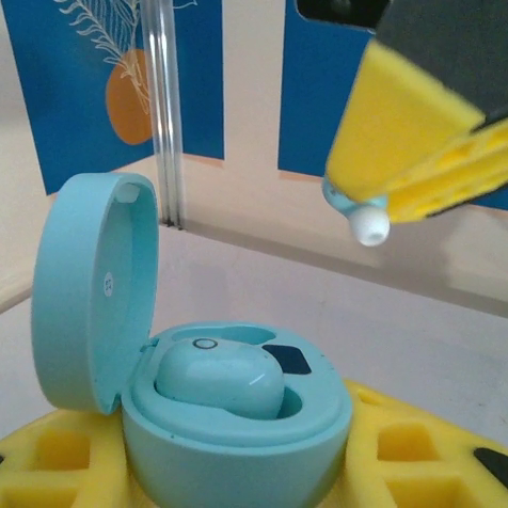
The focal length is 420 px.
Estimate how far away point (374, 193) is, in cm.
11.9
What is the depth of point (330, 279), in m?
0.66
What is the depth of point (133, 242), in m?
0.09
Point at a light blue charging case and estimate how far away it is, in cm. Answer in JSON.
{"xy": [195, 455], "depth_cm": 5.6}
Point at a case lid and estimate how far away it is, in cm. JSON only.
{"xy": [113, 283], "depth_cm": 8.3}
